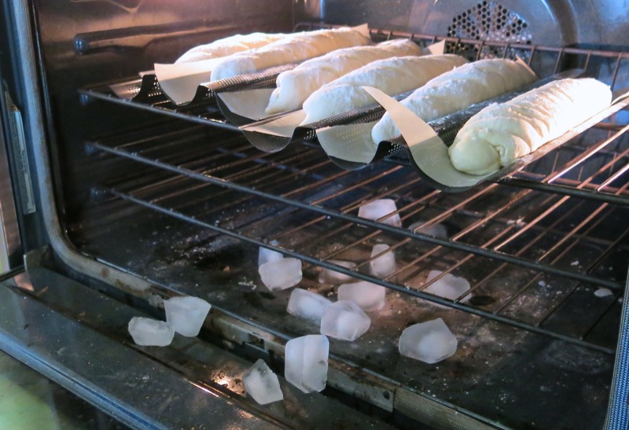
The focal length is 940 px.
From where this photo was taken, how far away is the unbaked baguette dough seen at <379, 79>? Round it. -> 105 cm
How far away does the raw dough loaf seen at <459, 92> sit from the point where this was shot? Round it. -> 101 cm
